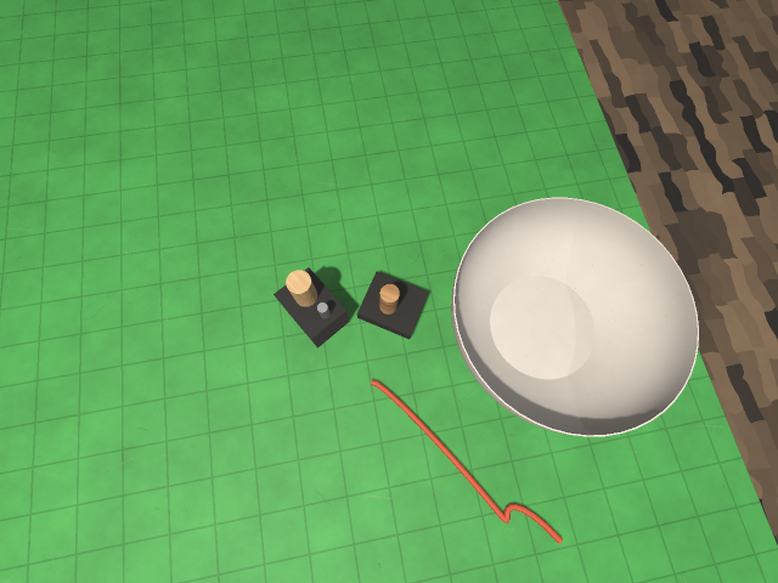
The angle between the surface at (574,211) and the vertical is 10°.
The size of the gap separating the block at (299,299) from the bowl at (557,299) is 10.8 cm.
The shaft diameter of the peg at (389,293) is 2.0 cm.
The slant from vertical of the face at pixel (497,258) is 48°.
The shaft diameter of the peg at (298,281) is 2.4 cm.
